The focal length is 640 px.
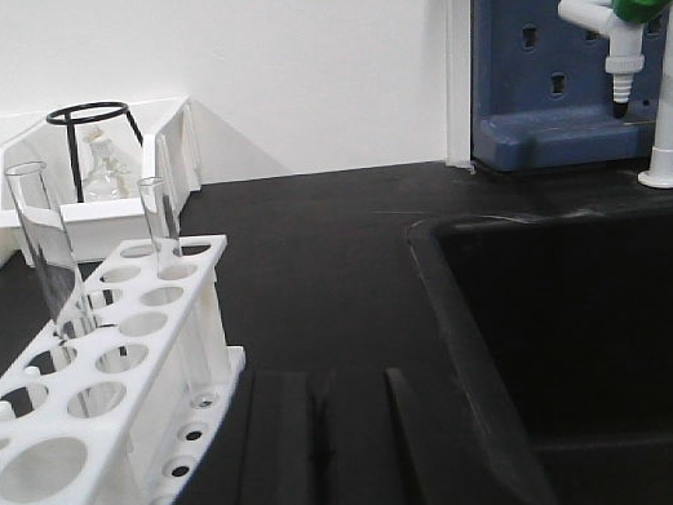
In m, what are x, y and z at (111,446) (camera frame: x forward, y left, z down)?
(0.234, 0.082, 0.071)

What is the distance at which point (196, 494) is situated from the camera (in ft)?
0.268

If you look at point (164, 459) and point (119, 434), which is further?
point (164, 459)

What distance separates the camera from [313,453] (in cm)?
8.9

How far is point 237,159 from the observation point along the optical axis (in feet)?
2.608

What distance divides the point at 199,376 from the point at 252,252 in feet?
0.782

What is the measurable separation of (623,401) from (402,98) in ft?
1.367

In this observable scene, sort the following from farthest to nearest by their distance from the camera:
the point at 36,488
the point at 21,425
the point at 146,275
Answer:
the point at 146,275 → the point at 21,425 → the point at 36,488

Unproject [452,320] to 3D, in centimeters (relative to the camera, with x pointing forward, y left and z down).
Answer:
(46.6, -8.4, 4.9)

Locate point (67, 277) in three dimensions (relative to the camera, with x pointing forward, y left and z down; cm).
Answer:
(29.3, 12.4, 1.1)

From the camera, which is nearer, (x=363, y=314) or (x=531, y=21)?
(x=363, y=314)

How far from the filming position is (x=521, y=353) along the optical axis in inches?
26.23

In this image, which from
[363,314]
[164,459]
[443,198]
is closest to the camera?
[164,459]

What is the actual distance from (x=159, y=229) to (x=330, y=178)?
449 mm

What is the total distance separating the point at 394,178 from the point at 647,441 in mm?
395

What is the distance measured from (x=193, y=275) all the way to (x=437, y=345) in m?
0.181

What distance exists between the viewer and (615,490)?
0.661 metres

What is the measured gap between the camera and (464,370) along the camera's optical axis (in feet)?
1.353

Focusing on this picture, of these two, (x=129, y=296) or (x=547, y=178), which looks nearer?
(x=129, y=296)

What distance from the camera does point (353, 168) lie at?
0.804 metres

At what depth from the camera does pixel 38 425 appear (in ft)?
0.812

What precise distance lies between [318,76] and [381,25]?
93 mm

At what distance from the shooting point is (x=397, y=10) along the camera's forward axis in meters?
0.730
